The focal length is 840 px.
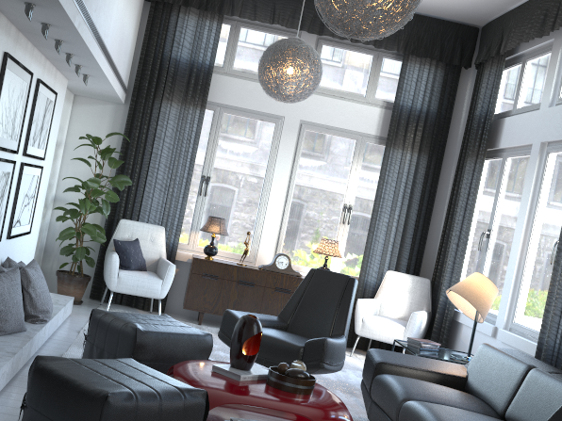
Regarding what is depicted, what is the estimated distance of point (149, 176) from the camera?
7.88 m

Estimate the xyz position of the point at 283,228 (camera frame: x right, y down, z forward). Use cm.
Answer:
(2, 17, 815)

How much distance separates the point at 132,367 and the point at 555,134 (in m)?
4.04

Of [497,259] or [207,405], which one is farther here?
[497,259]

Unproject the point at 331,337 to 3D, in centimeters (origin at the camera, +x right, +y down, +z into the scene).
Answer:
(34, 86, 567)

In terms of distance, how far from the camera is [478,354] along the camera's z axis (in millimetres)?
5115

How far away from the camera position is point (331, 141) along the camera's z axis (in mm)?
8224

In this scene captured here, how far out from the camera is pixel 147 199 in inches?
311

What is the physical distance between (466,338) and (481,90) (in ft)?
7.55

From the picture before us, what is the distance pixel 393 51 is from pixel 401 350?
293cm

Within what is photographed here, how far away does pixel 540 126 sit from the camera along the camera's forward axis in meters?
6.64

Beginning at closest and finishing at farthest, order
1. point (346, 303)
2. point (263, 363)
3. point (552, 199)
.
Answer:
point (263, 363)
point (346, 303)
point (552, 199)

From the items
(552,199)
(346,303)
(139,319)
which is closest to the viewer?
(139,319)

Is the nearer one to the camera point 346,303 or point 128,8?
point 346,303

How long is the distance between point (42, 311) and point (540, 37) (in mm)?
4294

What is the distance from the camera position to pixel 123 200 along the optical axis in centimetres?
781

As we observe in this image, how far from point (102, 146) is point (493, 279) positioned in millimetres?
3780

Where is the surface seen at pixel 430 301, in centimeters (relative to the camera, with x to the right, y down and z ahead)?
(139, 86, 789)

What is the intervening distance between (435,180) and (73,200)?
3.51 metres

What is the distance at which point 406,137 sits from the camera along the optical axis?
8147mm

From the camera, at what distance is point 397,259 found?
8.18m

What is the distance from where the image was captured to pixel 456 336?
24.6 feet

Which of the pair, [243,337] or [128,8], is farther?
[128,8]
